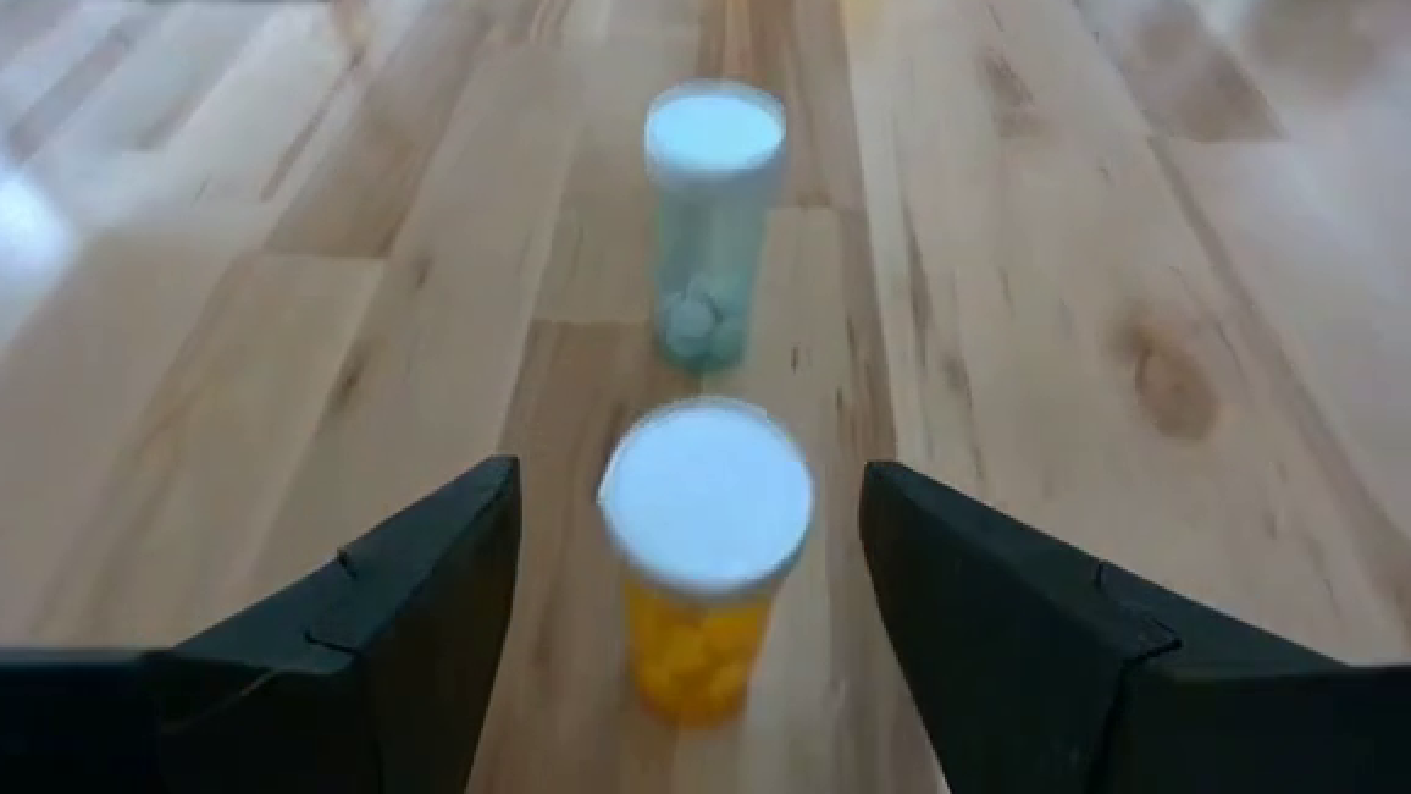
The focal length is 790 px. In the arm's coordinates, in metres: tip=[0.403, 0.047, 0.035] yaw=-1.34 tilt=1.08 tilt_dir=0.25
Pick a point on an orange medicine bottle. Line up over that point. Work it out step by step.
Orange medicine bottle: at (699, 555)
Where the gripper would land: (707, 498)
Gap right in the image ≈ -0.002 m
Gap up in the image ≈ -0.012 m
Image right, in the arm's axes = (cos(yaw), sin(yaw)) = (cos(-1.34), sin(-1.34)) = (0.229, -0.973)
Image up, in the arm's axes = (-sin(yaw), cos(yaw)) = (0.973, 0.229)
Move = gap right × image right + gap up × image up = -0.002 × (0.229, -0.973) + (-0.012) × (0.973, 0.229) = (-0.012, -0.001) m
Target = tip + move = (0.403, 0.047) + (-0.012, -0.001) = (0.391, 0.046) m
Length of the move = √((-0.012)² + (-0.001)²) = 0.012 m
Lined up already (within 0.02 m)? 0.012 < 0.02, so yes
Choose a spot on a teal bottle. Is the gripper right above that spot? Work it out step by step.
Teal bottle: at (709, 225)
Where the gripper would land: (707, 498)
Gap right in the image ≈ 0.005 m
Gap up in the image ≈ 0.065 m
Image right, in the arm's axes = (cos(yaw), sin(yaw)) = (cos(-1.34), sin(-1.34)) = (0.229, -0.973)
Image up, in the arm's axes = (-sin(yaw), cos(yaw)) = (0.973, 0.229)
Move = gap right × image right + gap up × image up = 0.005 × (0.229, -0.973) + 0.065 × (0.973, 0.229) = (0.064, 0.010) m
Target = tip + move = (0.403, 0.047) + (0.064, 0.010) = (0.467, 0.057) m
Length of the move = √(0.064² + 0.010²) = 0.065 m
Lined up (within 0.02 m)? 0.065 ≥ 0.02, so no
